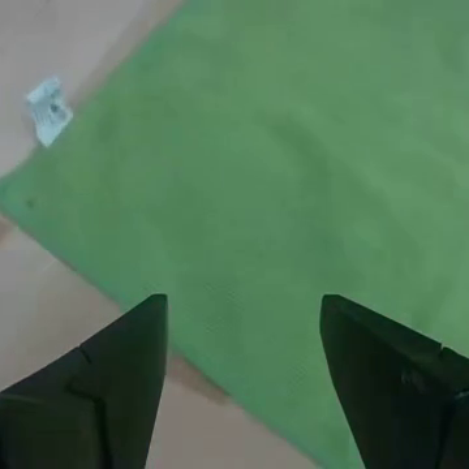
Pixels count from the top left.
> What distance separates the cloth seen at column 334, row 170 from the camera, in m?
0.219 meters
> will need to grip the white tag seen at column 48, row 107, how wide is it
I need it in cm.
1.9 centimeters
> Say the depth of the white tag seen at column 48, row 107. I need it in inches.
8.4 inches
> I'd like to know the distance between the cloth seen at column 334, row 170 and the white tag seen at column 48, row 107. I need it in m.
0.150 meters
